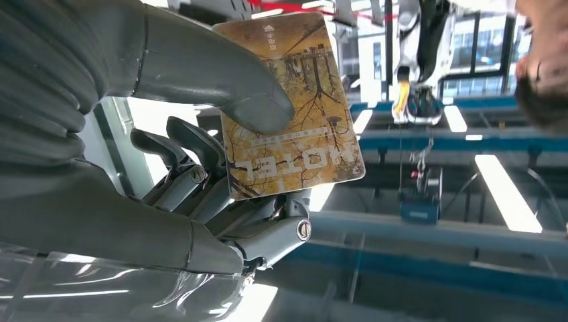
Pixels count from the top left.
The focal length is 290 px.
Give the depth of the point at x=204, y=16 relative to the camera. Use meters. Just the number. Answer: 1.20
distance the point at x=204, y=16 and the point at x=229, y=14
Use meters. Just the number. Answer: 0.11
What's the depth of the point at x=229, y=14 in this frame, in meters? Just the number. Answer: 1.24
